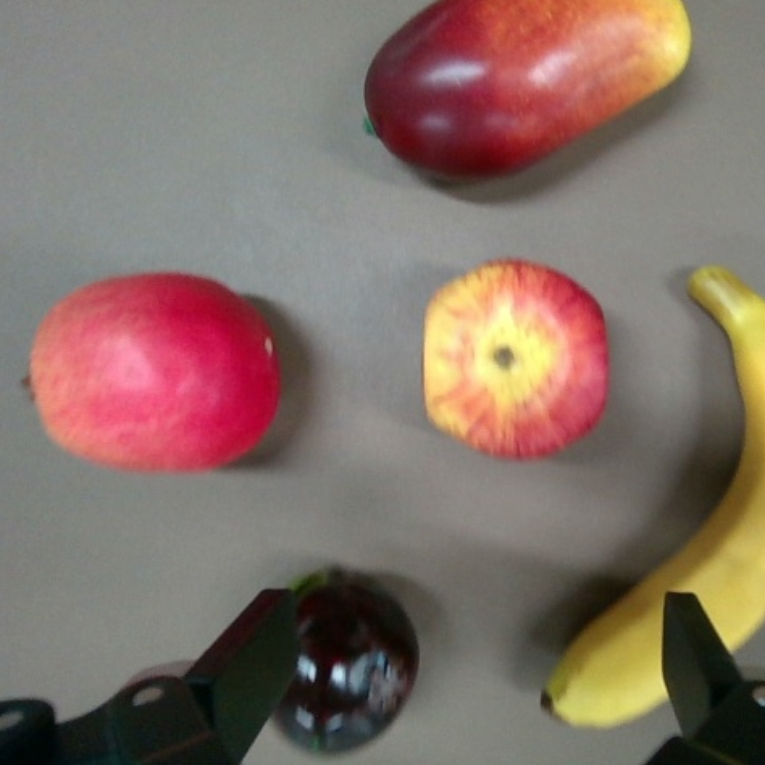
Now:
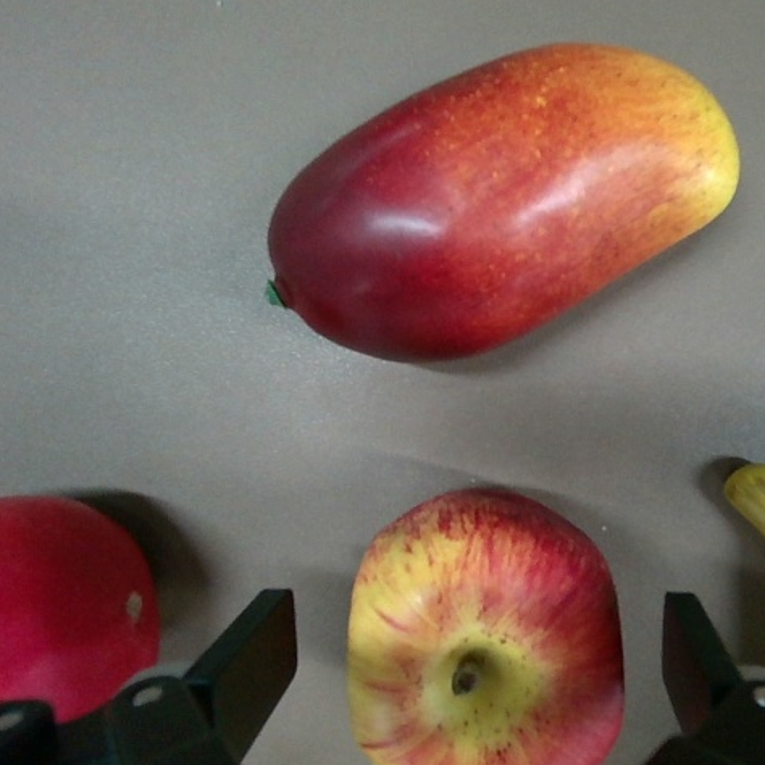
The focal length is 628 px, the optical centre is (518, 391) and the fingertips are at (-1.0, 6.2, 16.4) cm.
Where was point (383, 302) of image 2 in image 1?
[445, 123]
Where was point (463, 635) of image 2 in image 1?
[501, 325]
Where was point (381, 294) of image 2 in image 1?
[445, 117]
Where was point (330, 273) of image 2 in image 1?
[410, 102]
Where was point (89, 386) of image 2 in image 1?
[225, 215]
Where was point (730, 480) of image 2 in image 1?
[690, 277]
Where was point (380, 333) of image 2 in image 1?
[442, 147]
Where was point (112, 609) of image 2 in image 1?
[256, 342]
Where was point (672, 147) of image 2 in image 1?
[639, 14]
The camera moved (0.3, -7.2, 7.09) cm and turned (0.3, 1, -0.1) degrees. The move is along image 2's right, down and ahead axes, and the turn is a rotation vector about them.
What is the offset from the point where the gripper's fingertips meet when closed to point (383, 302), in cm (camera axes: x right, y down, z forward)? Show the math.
In image 1: (445, 123)
Lens distortion: small
Corrected for the turn = (445, 123) rotated by (-0.3, -1, 0.1) degrees = (435, 126)
Parallax in y = 126 − 302 = -176 px
Pixels from centre = 126 − 391 = -265 px
Depth = (focal length × move down − pixels from centre × move ahead) ÷ parallax = (628 × (-7.2) − (-265) × 7.09) ÷ (-176) = (-4521.6 − (-1878.85)) ÷ (-176) = -2642.75 ÷ (-176) = 15.0 cm
Right of the camera = (x − centre x) × depth ÷ focal length = (383 − 518) × 15.0 ÷ 628 = -3.2 cm
Down from the camera = (y − centre y) × depth ÷ focal length = (302 − 391) × 15.0 ÷ 628 = -2.1 cm
From the fingertips = (right, down, depth) − fingertips = (-3.2, -2.1, 15.0) − (-1.0, 6.2, 16.4) = (-2.2, -8.3, -1.4) cm
Would the fingertips close on that exact spot? no
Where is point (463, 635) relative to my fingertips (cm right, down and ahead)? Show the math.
In image 1: (501, 325)
Lens distortion: small
Corrected for the turn = (501, 325) rotated by (-0.3, -1, 0.1) degrees = (490, 328)
Parallax in y = 328 − 635 = -307 px
Pixels from centre = 328 − 391 = -63 px
Depth = (focal length × move down − pixels from centre × move ahead) ÷ parallax = (628 × (-7.2) − (-63) × 7.09) ÷ (-307) = (-4521.6 − (-446.67)) ÷ (-307) = -4074.93 ÷ (-307) = 13.3 cm
Right of the camera = (x − centre x) × depth ÷ focal length = (463 − 518) × 13.3 ÷ 628 = -1.2 cm
Down from the camera = (y − centre y) × depth ÷ focal length = (635 − 391) × 13.3 ÷ 628 = 5.2 cm
From the fingertips = (right, down, depth) − fingertips = (-1.2, 5.2, 13.3) − (-1.0, 6.2, 16.4) = (-0.2, -1.0, -3.1) cm
Would the fingertips close on that exact spot? maybe
